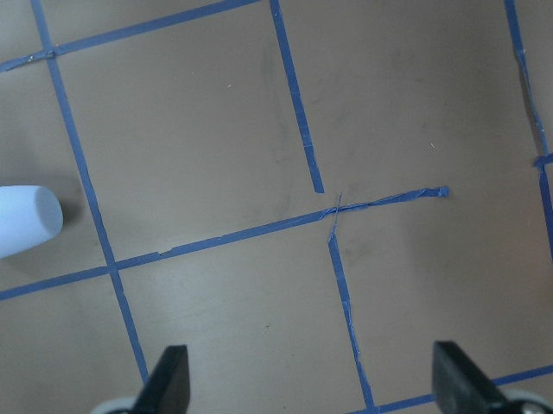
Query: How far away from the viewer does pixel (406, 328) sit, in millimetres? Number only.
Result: 458
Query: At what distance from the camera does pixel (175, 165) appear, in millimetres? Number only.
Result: 437
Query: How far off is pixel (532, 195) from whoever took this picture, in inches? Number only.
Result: 17.2
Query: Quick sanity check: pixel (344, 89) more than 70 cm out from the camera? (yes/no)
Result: no
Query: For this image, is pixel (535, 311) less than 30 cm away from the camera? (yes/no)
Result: no
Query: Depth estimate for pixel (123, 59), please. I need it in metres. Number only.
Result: 0.423
